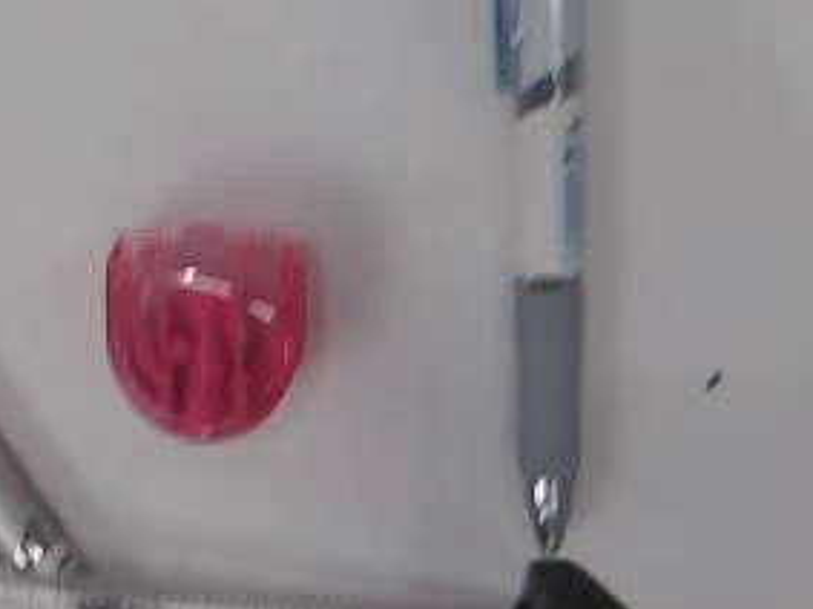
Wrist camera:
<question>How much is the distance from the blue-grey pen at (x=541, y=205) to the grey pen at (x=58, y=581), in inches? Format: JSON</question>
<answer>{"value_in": 4.7}</answer>
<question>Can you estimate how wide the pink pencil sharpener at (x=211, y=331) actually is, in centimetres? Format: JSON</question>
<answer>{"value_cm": 3.7}</answer>
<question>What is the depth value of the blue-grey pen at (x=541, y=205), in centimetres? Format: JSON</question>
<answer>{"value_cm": 25.2}</answer>
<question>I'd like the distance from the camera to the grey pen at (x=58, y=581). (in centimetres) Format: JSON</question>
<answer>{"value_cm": 28.4}</answer>
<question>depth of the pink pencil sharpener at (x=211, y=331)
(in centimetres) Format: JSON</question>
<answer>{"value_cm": 25.9}</answer>
